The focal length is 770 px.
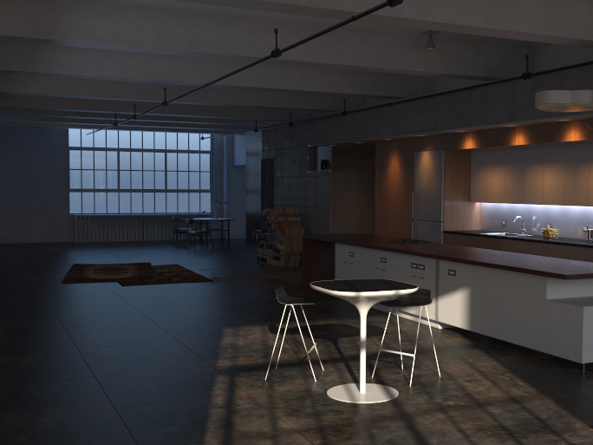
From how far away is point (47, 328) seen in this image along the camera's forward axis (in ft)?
32.2

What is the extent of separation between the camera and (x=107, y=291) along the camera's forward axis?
1318 centimetres

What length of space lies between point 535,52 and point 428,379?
6701 mm

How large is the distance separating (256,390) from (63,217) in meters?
19.3

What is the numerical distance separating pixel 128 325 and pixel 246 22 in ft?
13.7

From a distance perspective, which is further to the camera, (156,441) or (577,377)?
(577,377)

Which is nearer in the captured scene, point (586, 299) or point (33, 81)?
point (586, 299)

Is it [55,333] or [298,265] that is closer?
[55,333]

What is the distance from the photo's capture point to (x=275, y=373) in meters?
7.37

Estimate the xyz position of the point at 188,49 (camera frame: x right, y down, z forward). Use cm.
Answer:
(-134, -217, 976)

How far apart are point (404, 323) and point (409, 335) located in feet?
2.54

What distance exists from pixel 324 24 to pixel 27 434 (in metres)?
6.72

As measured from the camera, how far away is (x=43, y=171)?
2444 cm

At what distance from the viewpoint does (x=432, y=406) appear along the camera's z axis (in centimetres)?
620

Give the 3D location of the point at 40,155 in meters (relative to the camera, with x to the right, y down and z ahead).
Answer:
(-7.87, -2.05, 24.38)

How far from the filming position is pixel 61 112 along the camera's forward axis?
19.2m

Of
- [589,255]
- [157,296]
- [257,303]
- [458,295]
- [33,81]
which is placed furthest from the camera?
[33,81]

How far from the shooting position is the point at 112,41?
9.41 m

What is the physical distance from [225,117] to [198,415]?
13561 mm

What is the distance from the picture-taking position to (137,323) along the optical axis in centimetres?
1010

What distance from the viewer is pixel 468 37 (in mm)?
11032

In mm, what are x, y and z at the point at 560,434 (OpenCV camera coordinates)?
(1921, 1541, 5446)

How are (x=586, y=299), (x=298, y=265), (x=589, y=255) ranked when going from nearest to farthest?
(x=586, y=299), (x=589, y=255), (x=298, y=265)
